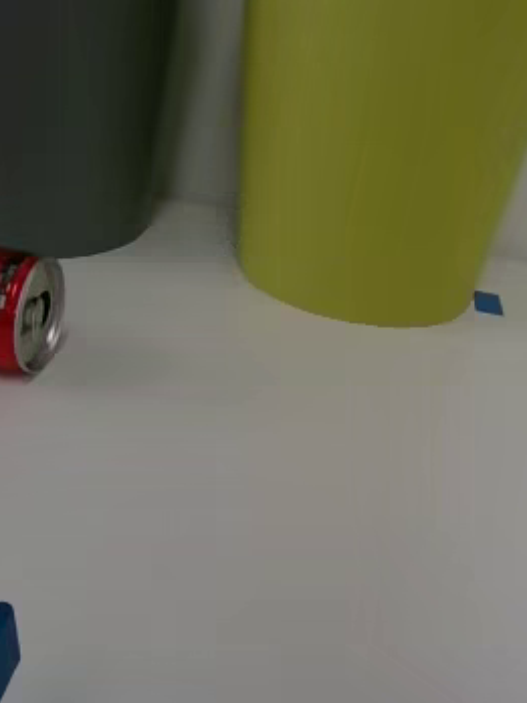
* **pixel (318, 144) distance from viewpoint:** 42.2 cm
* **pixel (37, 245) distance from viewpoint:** 48.1 cm
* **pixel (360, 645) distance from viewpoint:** 24.2 cm
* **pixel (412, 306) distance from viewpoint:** 46.2 cm
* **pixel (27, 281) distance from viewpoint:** 34.0 cm
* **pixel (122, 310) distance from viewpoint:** 43.8 cm
